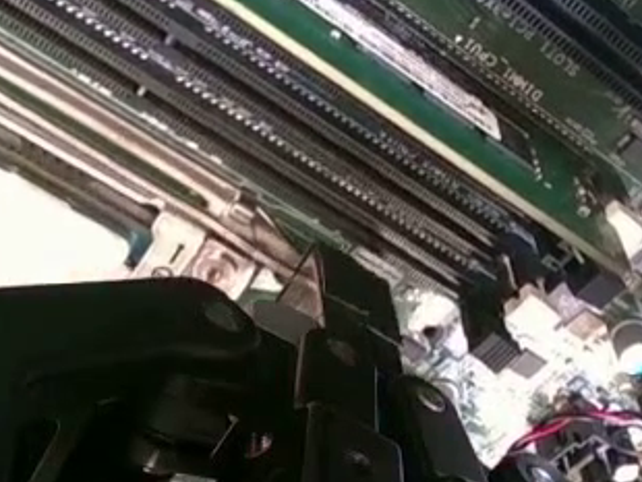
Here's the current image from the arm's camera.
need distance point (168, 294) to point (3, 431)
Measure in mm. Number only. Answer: 36
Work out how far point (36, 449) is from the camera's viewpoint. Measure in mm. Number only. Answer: 85
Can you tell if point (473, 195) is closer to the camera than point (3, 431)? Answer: No.
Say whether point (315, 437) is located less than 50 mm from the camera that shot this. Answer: No.
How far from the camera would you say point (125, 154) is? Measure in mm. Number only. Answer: 146
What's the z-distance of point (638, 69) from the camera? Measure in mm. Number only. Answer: 125
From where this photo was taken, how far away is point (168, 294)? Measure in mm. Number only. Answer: 107
